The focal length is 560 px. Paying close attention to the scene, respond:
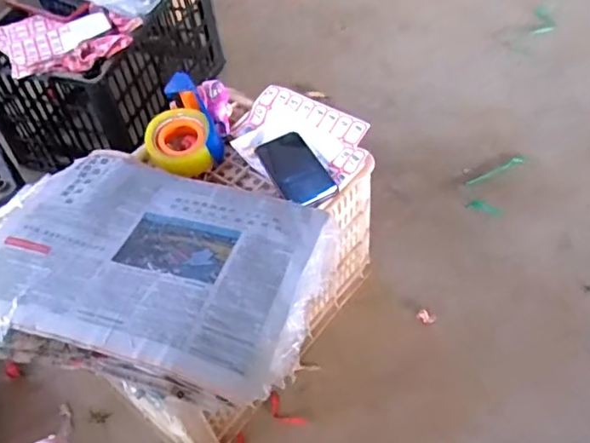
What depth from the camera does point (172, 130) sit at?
2.777 ft

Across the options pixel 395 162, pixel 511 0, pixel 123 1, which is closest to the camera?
pixel 123 1

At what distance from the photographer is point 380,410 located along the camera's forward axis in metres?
0.871

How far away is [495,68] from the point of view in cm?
120.4

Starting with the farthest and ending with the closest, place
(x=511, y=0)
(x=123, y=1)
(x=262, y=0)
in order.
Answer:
(x=262, y=0) → (x=511, y=0) → (x=123, y=1)

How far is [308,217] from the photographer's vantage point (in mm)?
714

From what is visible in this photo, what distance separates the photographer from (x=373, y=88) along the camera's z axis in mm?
1320

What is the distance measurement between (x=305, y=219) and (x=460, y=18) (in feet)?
3.169

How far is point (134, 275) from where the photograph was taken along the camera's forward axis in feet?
2.112

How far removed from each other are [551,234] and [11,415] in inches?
37.85

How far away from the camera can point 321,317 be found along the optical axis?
93.9 centimetres

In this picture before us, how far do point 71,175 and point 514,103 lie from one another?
2.810ft

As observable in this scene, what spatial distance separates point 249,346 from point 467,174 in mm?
717

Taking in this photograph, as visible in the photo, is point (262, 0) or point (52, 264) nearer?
point (52, 264)

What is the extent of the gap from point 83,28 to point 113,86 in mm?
153

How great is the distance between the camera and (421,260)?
1024 mm

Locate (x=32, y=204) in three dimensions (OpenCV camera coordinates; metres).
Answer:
(-0.351, -0.022, 0.735)

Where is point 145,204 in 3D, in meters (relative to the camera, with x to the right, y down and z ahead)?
(-0.198, -0.023, 0.730)

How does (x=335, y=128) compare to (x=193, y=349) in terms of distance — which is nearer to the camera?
(x=193, y=349)

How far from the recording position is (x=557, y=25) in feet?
4.400

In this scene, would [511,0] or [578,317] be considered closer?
[578,317]

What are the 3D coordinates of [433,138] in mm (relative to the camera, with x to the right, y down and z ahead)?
(301, -180, 1222)

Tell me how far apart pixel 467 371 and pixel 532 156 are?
0.455 metres
